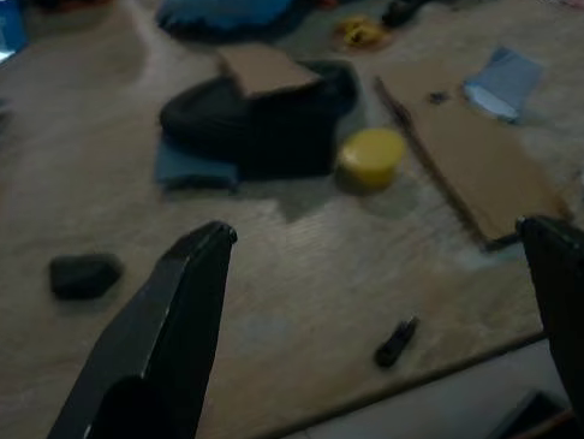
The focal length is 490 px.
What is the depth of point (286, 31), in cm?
37.7
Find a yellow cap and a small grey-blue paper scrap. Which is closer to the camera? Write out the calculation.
Yellow cap: at (371, 159), depth ≈ 22.9 cm
Small grey-blue paper scrap: at (505, 79), depth ≈ 27.6 cm
Comparison: 22.9 < 27.6
Closer: yellow cap
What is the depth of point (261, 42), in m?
0.369
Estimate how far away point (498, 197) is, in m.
0.215
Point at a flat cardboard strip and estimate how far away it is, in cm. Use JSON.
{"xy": [469, 152], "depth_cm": 24.0}
